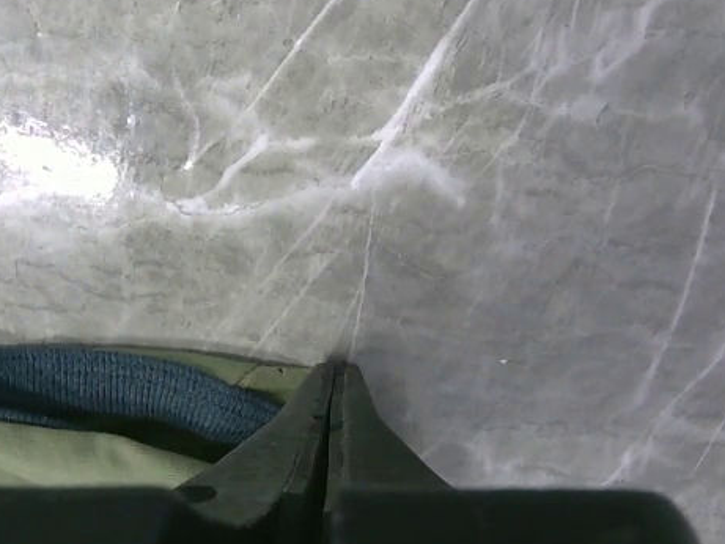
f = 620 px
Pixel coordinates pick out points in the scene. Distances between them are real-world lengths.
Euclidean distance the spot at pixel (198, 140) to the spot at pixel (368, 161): 34 millimeters
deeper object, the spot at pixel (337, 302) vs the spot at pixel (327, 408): The spot at pixel (337, 302)
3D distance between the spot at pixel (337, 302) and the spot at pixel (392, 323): 14 millimeters
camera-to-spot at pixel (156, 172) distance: 126 millimeters
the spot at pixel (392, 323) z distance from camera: 142 millimeters
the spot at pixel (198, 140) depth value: 123 millimeters
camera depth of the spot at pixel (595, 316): 142 millimeters
